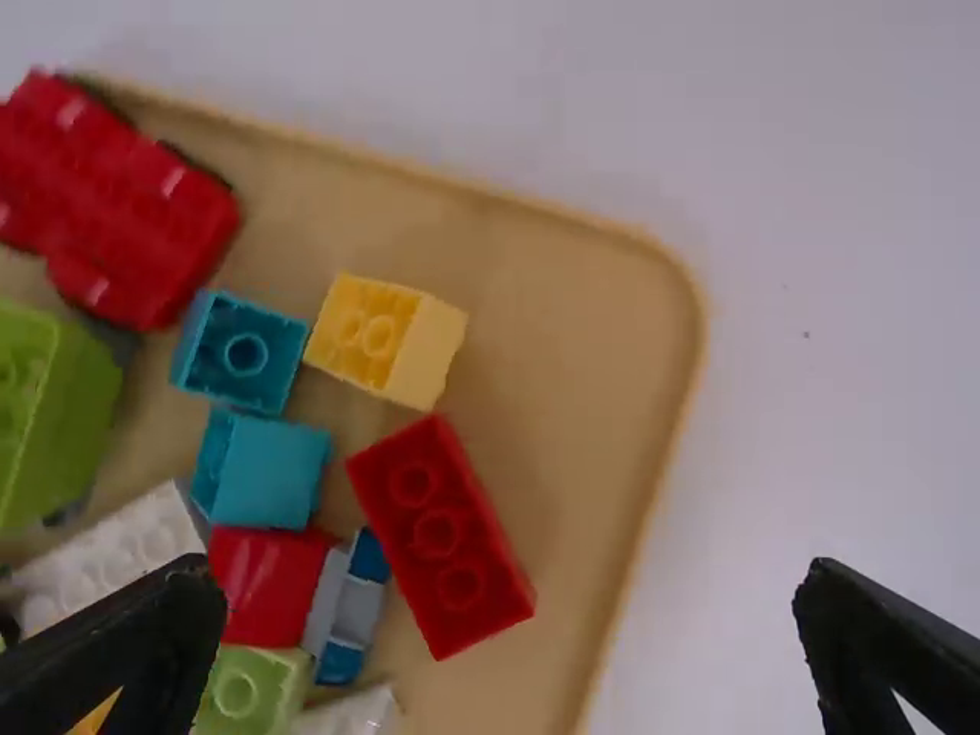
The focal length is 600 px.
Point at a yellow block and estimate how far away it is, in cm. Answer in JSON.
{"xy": [386, 337], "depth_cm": 18.3}
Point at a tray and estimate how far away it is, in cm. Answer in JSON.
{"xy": [573, 371], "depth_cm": 19.6}
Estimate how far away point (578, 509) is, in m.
0.19
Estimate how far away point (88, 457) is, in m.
0.19
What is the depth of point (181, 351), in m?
0.19
